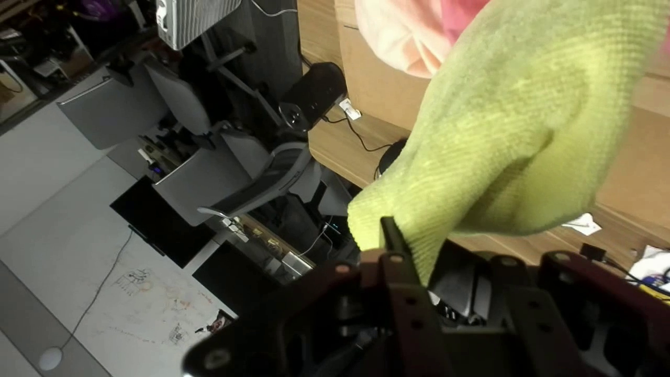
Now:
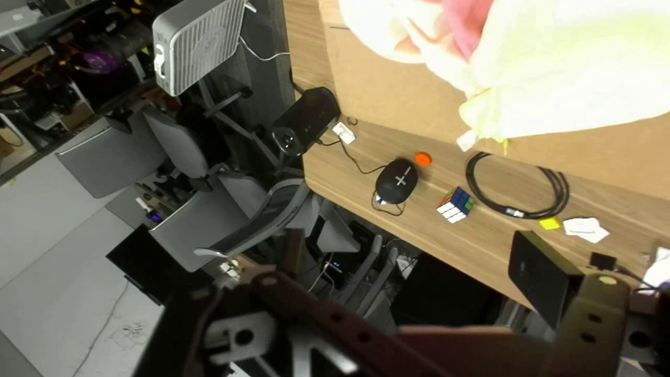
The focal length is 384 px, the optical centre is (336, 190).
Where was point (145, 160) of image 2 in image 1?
[147, 114]
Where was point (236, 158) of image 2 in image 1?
[238, 113]
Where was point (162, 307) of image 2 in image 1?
[166, 257]
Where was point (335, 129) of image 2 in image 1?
[341, 104]
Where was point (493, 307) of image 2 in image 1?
hidden
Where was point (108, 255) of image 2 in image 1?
[111, 205]
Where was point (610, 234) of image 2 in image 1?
[602, 229]
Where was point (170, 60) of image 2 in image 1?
[173, 13]
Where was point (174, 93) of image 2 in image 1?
[176, 47]
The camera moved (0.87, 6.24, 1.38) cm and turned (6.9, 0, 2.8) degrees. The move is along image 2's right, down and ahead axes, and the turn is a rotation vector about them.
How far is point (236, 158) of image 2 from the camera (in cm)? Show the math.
Match in image 1: (238, 113)
Lens distortion: small
Without the rotation = (238, 113) rotated by (-6.9, 0, -2.8) degrees = (237, 165)
Disparity in y = 165 − 158 = 7 px, too small to triangulate
Depth ≈ 334.6 cm
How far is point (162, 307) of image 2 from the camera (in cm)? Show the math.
Match in image 1: (166, 257)
Lens distortion: small
Without the rotation = (166, 257) rotated by (-6.9, 0, -2.8) degrees = (166, 315)
Disparity in y = 315 − 307 = 8 px, too small to triangulate
Depth ≈ 306.6 cm
